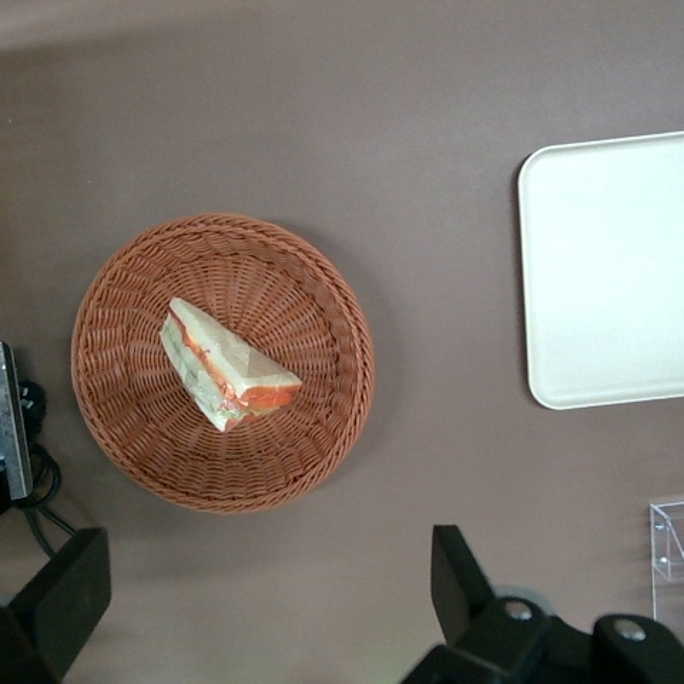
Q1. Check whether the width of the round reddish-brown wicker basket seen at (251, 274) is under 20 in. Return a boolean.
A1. True

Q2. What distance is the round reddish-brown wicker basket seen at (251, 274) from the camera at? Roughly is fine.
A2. Depth: 55 cm.

